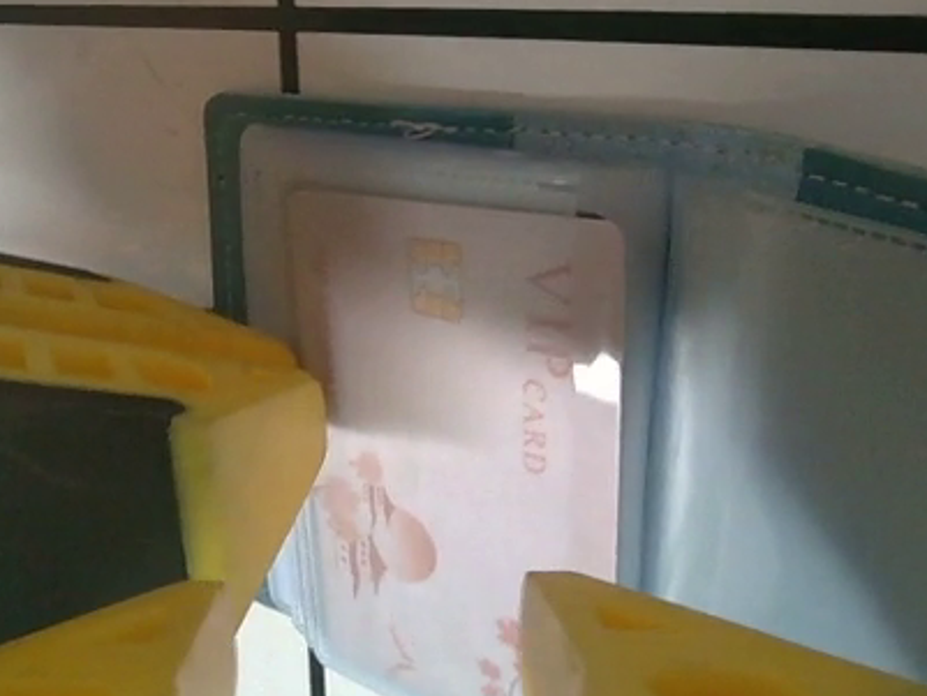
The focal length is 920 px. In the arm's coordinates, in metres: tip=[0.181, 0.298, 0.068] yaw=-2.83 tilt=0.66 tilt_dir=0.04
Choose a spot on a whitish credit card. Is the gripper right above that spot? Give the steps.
Whitish credit card: at (472, 394)
Spot straight below the gripper: (563, 455)
Offset right in the picture ≈ -0.014 m
Offset up in the picture ≈ 0.006 m
Picture right, in the arm's axes = (cos(yaw), sin(yaw)) = (cos(-2.83), sin(-2.83)) = (-0.952, -0.307)
Picture up, in the arm's axes = (-sin(yaw), cos(yaw)) = (0.307, -0.952)
Move = offset right * picture right + offset up * picture up = -0.014 * (-0.952, -0.307) + 0.006 * (0.307, -0.952) = (0.015, -0.001) m
Goal = tip + move = (0.181, 0.298) + (0.015, -0.001) = (0.196, 0.297) m
Length of the move = sqrt(0.015^2 + (-0.001)^2) = 0.015 m
Lined up (within 0.02 m)? 0.015 < 0.02, so yes
